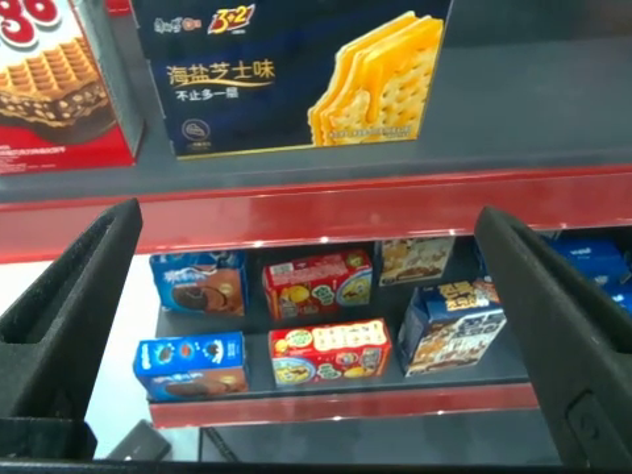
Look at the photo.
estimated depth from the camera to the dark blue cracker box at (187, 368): 0.491 m
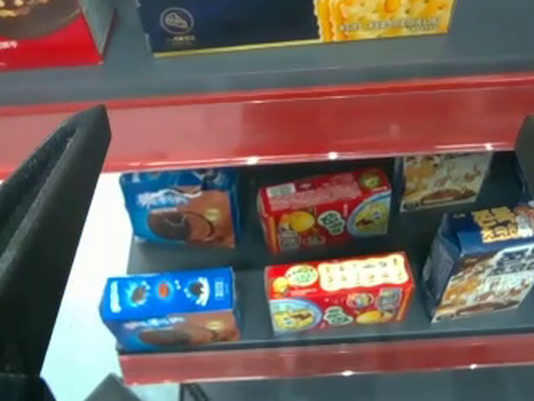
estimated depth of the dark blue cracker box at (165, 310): 0.491 m
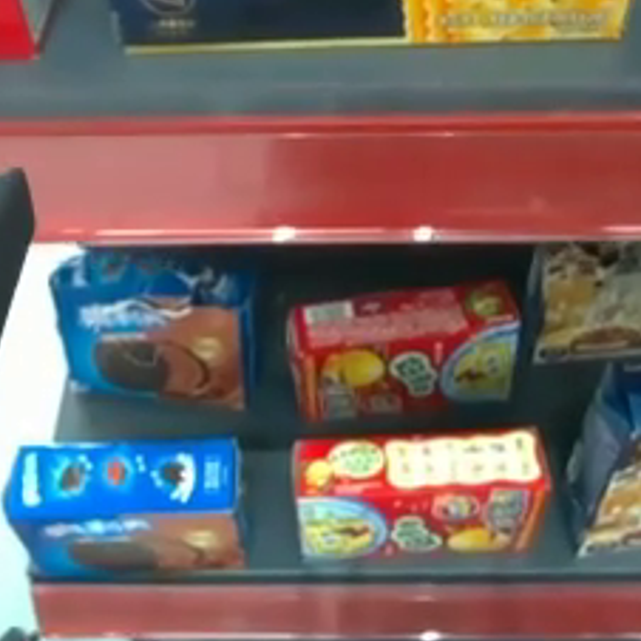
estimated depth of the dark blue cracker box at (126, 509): 0.499 m
